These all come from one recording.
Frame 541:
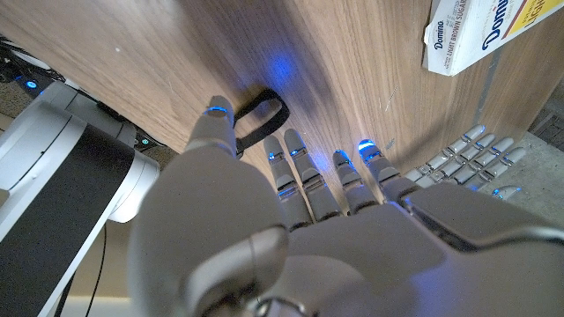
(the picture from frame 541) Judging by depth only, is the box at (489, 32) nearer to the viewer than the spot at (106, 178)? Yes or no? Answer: yes
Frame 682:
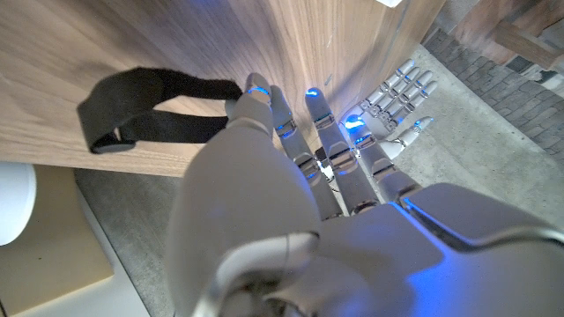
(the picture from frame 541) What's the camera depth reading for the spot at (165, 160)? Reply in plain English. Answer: The spot at (165, 160) sits 1171 millimeters from the camera.
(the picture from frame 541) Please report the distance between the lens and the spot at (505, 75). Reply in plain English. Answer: From the lens, the spot at (505, 75) is about 385 millimeters away.
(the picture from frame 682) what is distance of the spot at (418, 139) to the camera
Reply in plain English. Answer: Looking through the camera, the spot at (418, 139) is about 764 millimeters away.
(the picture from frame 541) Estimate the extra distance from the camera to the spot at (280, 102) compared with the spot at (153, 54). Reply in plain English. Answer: The distance from the camera to the spot at (280, 102) exceeds that to the spot at (153, 54) by 64 millimeters.
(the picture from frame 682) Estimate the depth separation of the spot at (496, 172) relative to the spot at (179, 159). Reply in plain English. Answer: From the camera, the spot at (496, 172) is more distant than the spot at (179, 159) by 468 millimeters.
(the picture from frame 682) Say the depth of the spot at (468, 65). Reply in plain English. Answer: The z-distance from the camera to the spot at (468, 65) is 638 millimeters.
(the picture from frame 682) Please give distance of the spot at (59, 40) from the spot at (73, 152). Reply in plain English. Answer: The vector from the spot at (59, 40) to the spot at (73, 152) has a length of 74 millimeters.
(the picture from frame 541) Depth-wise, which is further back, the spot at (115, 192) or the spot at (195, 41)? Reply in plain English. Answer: Of the two, the spot at (115, 192) and the spot at (195, 41), the farther is the spot at (115, 192).
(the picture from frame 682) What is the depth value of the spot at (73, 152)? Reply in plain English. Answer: The spot at (73, 152) has a depth from the camera of 140 millimeters.
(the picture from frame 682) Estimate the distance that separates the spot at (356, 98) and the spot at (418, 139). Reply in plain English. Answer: The 3D distance between the spot at (356, 98) and the spot at (418, 139) comes to 336 millimeters.
